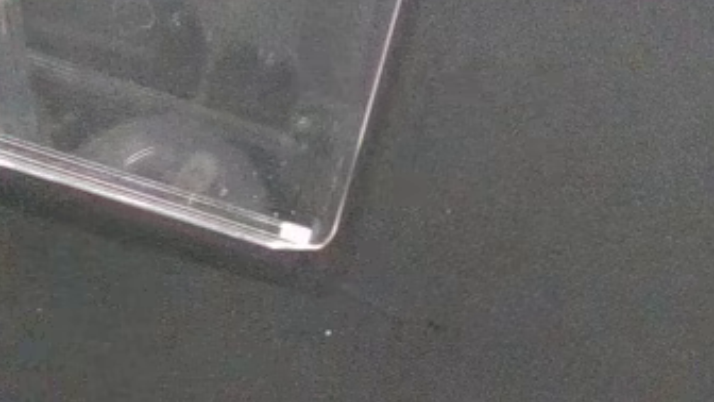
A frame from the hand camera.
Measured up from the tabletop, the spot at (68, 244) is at 0 cm.
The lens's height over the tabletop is 30 cm.
